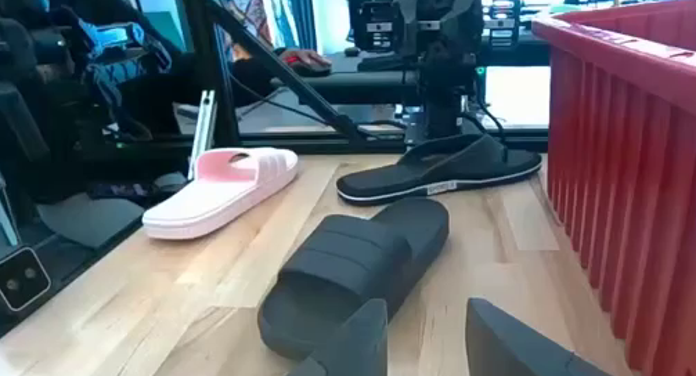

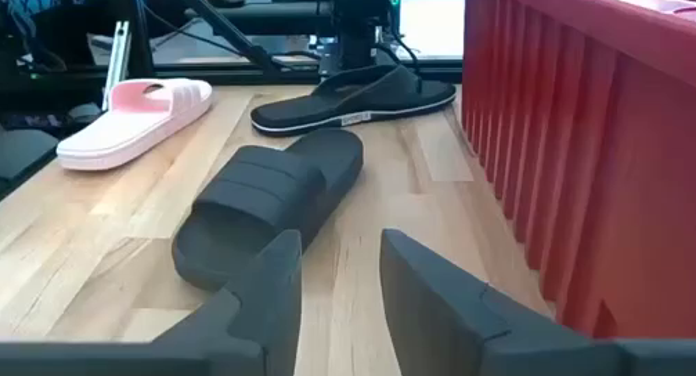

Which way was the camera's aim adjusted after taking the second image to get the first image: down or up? Up
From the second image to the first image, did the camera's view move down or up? Up
